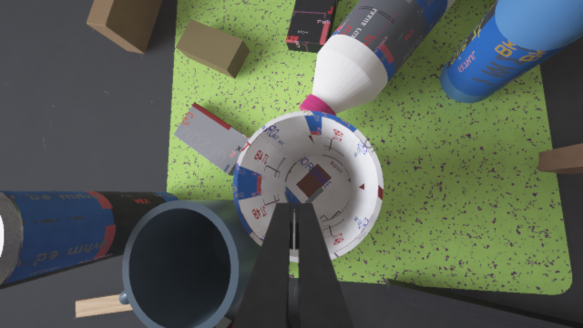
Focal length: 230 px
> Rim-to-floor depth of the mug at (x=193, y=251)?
8.8cm
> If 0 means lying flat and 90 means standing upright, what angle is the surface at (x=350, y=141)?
84°
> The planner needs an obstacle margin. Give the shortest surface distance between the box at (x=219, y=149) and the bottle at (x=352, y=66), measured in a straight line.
5.7cm
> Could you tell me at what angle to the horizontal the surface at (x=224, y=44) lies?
0°
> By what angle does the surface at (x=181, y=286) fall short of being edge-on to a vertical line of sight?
1°
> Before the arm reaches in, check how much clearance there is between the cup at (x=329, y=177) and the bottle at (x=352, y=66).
1.1cm
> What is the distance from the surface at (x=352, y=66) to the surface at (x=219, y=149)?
14.5cm
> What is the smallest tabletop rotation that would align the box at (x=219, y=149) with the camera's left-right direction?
34°
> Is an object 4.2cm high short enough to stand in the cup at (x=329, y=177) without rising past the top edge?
yes
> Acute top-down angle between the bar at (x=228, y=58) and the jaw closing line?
28°
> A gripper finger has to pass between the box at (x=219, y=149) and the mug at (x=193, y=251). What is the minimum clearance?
2.7cm
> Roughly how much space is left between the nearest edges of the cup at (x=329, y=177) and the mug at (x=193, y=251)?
0.4cm
